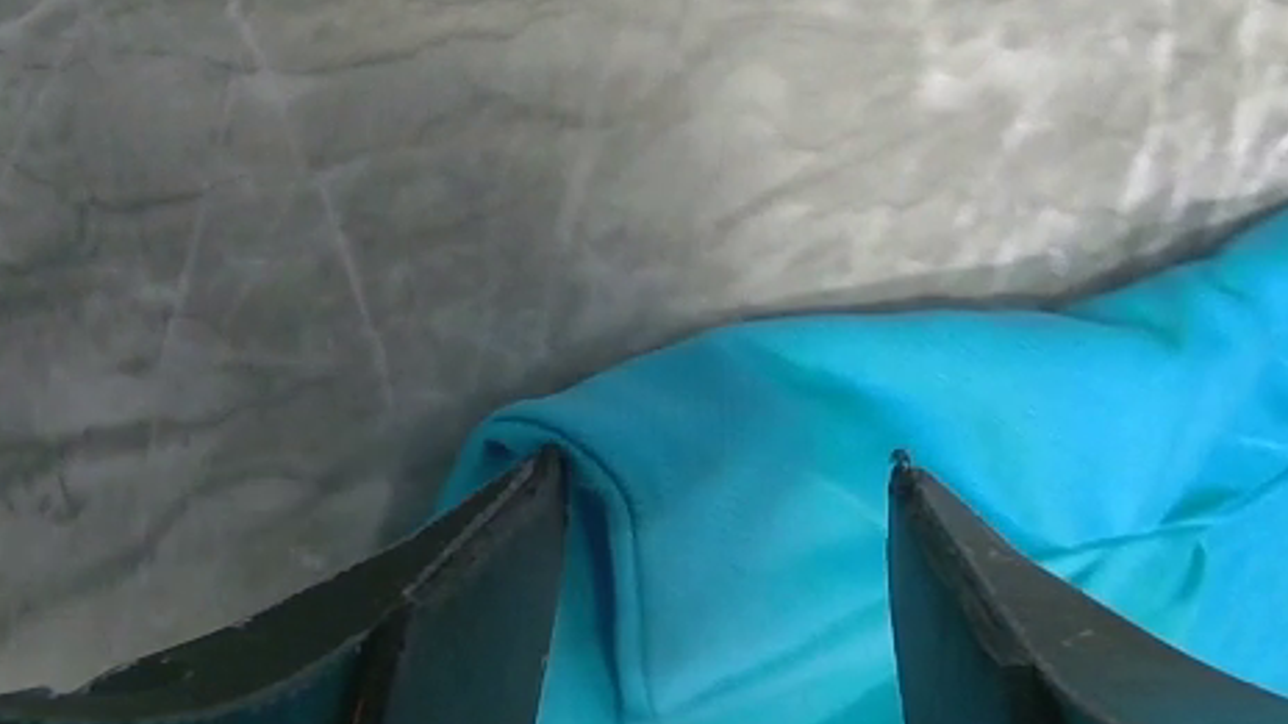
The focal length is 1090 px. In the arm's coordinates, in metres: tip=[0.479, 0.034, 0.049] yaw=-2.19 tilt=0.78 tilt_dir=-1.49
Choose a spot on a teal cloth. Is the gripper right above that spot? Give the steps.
Teal cloth: pixel (1217, 409)
Going straight down, the gripper lands at: (633, 419)
Offset right in the image ≈ 0.159 m
Offset up in the image ≈ -0.042 m
Image right, in the arm's axes = (cos(yaw), sin(yaw)) = (cos(-2.19), sin(-2.19)) = (-0.580, -0.814)
Image up, in the arm's axes = (-sin(yaw), cos(yaw)) = (0.814, -0.580)
Move = offset right * image right + offset up * image up = 0.159 * (-0.580, -0.814) + (-0.042) * (0.814, -0.580) = (-0.126, -0.105) m
Goal = tip + move = (0.479, 0.034) + (-0.126, -0.105) = (0.353, -0.071) m
Length of the move = sqrt((-0.126)^2 + (-0.105)^2) = 0.164 m
Lined up (within 0.02 m)? 0.164 >= 0.02, so no
